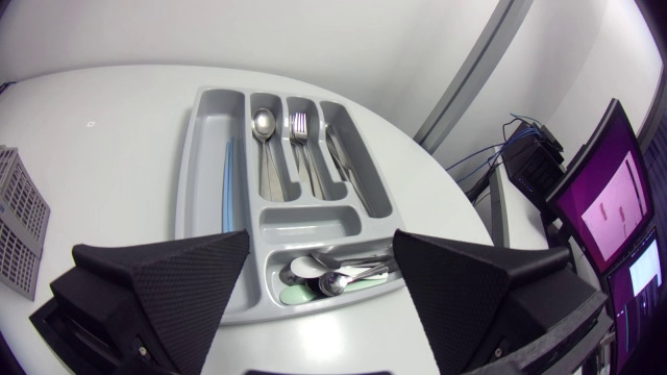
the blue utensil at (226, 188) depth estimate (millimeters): 300
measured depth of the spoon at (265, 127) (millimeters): 392
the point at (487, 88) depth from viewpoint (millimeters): 775
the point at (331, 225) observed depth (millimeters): 310
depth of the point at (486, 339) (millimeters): 43
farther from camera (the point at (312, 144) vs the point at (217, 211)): point at (312, 144)
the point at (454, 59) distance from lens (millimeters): 665
